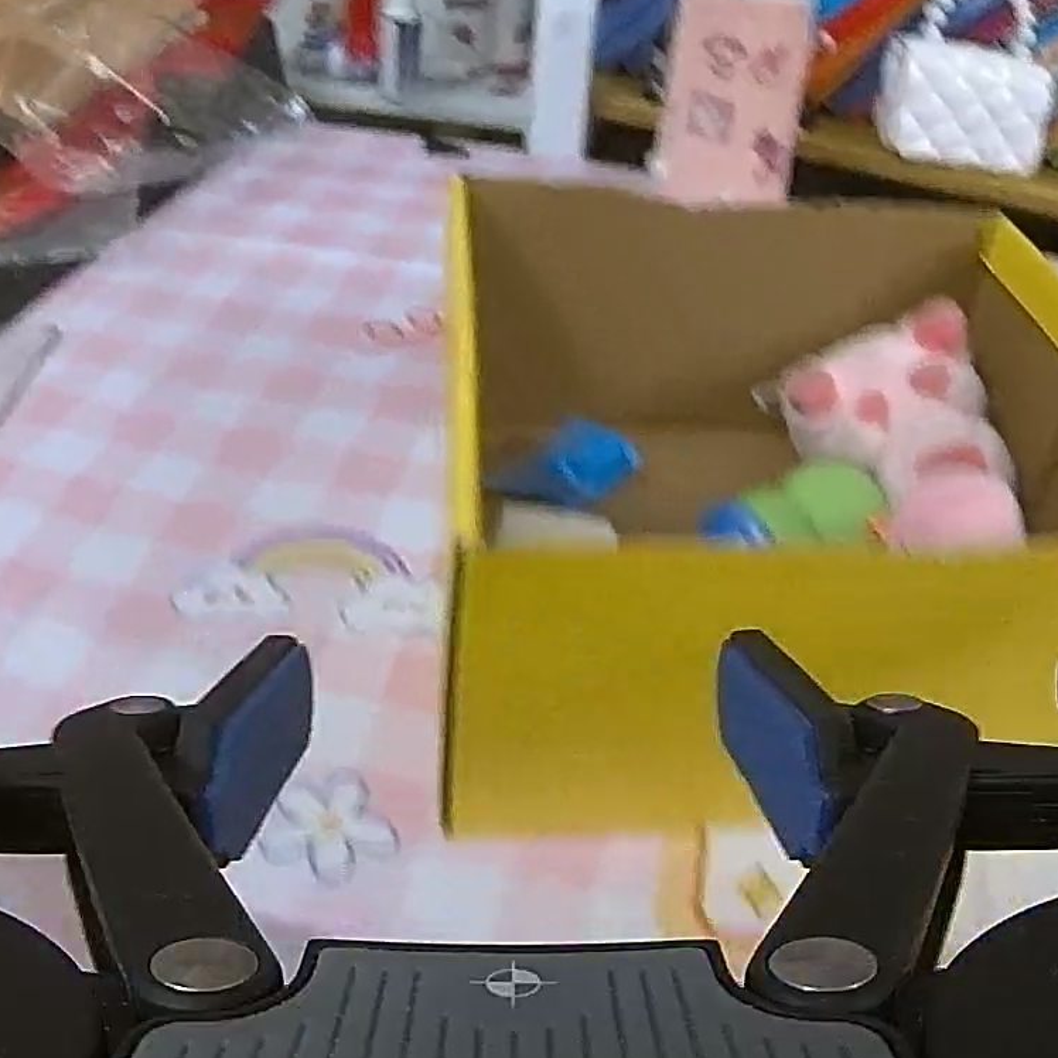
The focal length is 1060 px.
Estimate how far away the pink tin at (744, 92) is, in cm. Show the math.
True size: about 8.6 cm
Edges: (663, 81), (802, 101)
Size in the image = sqrt((802 - 663)^2 + (101 - 81)^2) = 140 px
Depth = focal length * true size / size in the image = 1060 * 8.6 / 140 = 65.1 cm
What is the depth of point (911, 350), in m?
0.405
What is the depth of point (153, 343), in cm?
50.6
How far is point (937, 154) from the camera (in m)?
0.709
